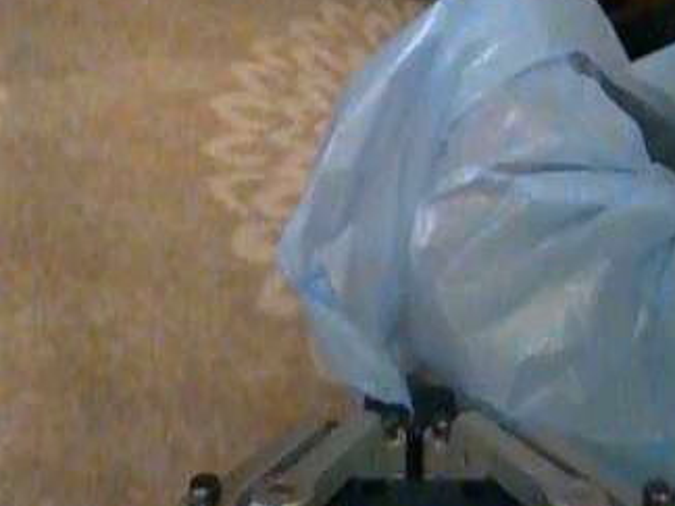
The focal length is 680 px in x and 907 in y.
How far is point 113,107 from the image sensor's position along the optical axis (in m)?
0.598

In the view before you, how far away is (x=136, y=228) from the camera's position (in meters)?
0.525

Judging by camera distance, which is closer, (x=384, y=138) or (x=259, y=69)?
(x=384, y=138)

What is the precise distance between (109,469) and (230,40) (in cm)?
36.3

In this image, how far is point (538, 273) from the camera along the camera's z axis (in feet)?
0.531

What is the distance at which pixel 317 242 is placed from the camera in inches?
7.83

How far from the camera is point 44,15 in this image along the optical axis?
0.658 meters

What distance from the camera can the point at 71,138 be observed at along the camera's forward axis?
0.569 m

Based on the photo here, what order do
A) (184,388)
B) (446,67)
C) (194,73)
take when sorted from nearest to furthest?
(446,67)
(184,388)
(194,73)

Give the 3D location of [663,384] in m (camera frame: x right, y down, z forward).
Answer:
(0.076, 0.023, 0.155)

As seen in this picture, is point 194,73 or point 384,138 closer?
point 384,138

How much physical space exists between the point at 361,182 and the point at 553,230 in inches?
2.17

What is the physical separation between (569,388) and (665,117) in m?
0.086

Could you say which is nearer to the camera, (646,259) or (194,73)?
(646,259)

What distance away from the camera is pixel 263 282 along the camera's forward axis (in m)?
0.513

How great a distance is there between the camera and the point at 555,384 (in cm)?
16.0

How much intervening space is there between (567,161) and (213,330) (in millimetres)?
355

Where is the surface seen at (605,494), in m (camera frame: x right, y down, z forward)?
(0.050, 0.033, 0.126)

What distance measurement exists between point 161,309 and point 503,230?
0.364 meters

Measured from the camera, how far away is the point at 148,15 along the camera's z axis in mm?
681

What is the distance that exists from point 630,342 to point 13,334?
415 mm

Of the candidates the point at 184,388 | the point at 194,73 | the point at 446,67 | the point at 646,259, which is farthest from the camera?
the point at 194,73

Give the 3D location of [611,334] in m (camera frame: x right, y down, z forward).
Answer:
(0.065, 0.014, 0.157)
